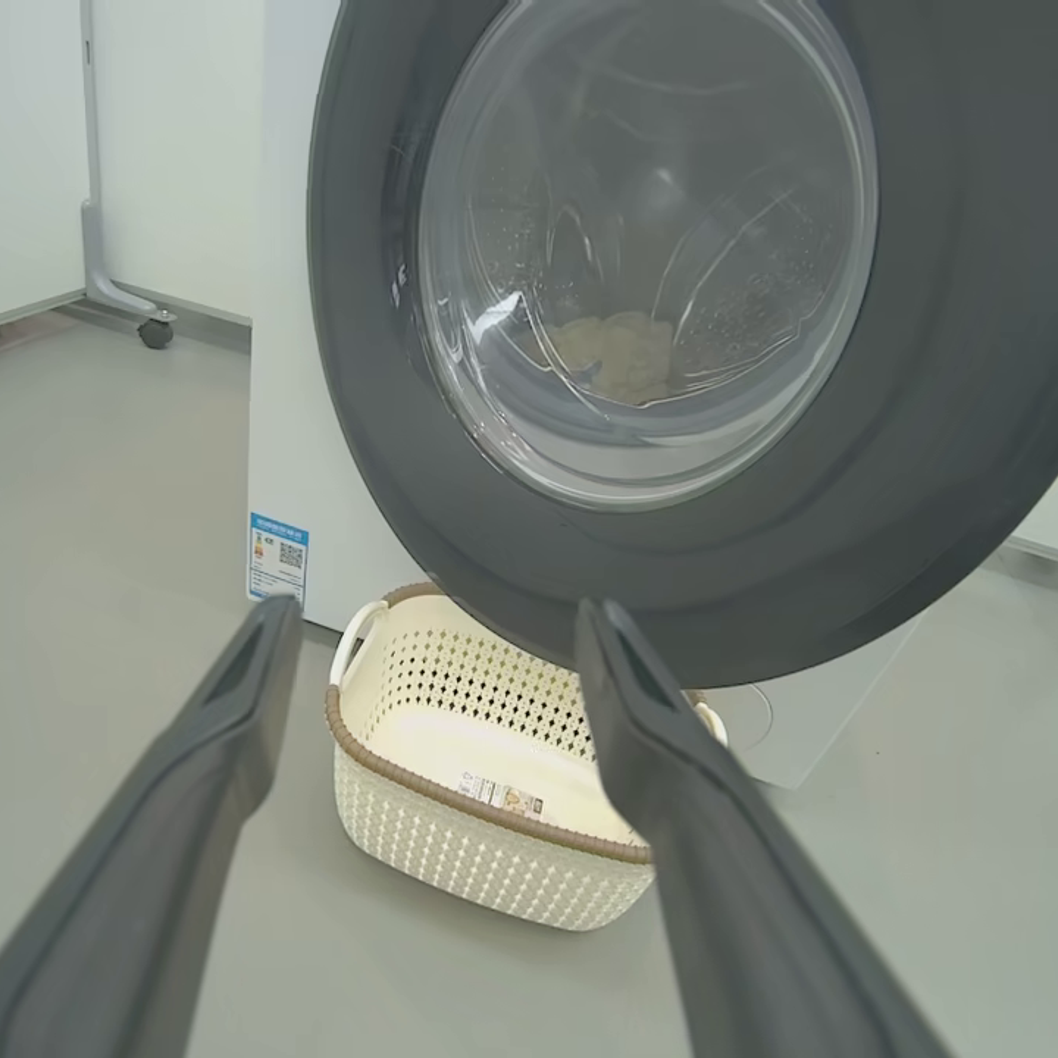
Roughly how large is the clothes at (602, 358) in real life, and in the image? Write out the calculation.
Real span ≈ 10.6 cm
Opposite edges: (534, 358), (670, 358)
Span in the image = 670 - 534 = 136 px
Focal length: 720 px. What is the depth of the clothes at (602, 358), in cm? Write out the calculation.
Distance = focal length · real span / span in the image = 720 · 10.6 / 136 = 56.1 cm
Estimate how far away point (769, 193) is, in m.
0.461
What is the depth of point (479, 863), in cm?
50.8
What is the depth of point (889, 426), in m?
0.300
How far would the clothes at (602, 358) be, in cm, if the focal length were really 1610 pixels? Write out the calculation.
Distance = focal length · real span / span in the image = 1610 · 10.6 / 136 = 125.5 cm
